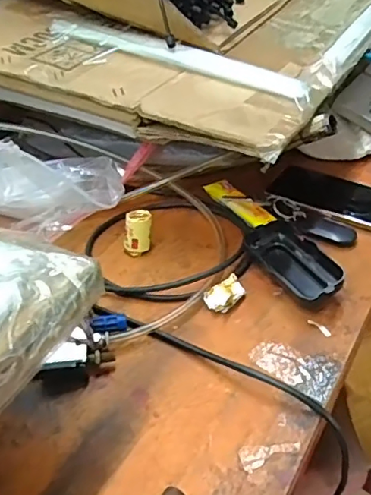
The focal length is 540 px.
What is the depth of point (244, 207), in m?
0.61
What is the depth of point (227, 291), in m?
0.49
